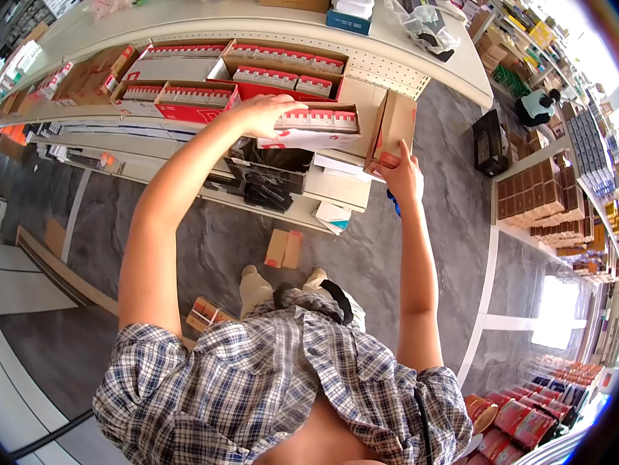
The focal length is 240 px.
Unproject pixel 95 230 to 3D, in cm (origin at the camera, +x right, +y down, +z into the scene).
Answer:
(-181.5, 0.7, 141.4)

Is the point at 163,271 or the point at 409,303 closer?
the point at 163,271

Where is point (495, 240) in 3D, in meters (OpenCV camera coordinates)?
(1.738, 0.088, 1.704)

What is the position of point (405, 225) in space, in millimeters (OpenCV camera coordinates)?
(180, -12, 416)

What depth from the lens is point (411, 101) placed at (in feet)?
1.633

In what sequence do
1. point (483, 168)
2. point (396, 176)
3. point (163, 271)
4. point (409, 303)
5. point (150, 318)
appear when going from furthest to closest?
1. point (483, 168)
2. point (396, 176)
3. point (409, 303)
4. point (163, 271)
5. point (150, 318)

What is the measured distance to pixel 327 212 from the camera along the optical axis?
1.358m

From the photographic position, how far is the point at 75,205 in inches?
52.51

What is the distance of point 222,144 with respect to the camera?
33.9cm

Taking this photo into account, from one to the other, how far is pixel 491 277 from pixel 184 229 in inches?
98.89

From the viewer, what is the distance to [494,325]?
1.662 metres

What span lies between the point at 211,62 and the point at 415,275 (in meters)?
0.704

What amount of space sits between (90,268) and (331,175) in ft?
6.592

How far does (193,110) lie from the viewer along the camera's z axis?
476 millimetres

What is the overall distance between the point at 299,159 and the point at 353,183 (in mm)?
238

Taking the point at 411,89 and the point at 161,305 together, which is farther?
the point at 411,89

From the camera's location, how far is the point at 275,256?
1369 mm

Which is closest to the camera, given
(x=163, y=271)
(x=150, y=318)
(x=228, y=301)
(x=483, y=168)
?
(x=150, y=318)

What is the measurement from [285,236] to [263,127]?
40.80 inches

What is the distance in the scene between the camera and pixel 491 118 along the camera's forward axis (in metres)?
1.505

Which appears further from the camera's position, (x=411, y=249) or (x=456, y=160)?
(x=456, y=160)

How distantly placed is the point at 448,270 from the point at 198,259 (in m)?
1.797

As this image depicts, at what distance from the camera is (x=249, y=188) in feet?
4.138
